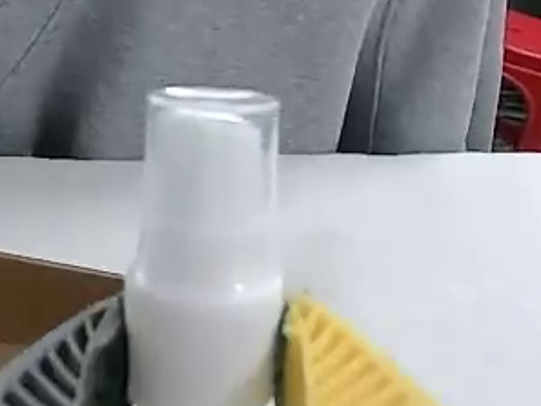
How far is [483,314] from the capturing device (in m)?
0.487

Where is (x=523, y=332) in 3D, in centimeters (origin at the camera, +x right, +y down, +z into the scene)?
(14.3, 7.2, 48.2)

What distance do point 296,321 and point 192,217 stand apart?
22mm

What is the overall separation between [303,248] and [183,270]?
1.277 ft

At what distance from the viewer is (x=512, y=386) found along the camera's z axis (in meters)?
0.442

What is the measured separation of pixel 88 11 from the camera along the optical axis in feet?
1.616

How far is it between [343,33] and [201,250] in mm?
451

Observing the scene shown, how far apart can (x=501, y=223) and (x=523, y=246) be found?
25 mm

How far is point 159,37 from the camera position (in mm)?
507

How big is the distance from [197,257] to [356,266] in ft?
1.278

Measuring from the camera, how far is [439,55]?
59.7cm

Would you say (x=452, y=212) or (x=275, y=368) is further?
(x=452, y=212)

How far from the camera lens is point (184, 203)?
114mm

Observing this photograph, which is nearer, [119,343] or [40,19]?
[119,343]

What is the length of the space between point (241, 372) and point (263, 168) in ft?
0.096

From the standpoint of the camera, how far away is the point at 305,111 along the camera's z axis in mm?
572

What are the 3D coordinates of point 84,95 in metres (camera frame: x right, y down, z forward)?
(-0.121, -0.070, 0.525)

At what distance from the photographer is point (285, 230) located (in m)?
0.513

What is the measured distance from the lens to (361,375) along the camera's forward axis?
10.7 centimetres

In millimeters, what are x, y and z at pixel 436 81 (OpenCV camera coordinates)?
(121, -90, 606)

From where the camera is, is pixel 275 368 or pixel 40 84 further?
pixel 40 84
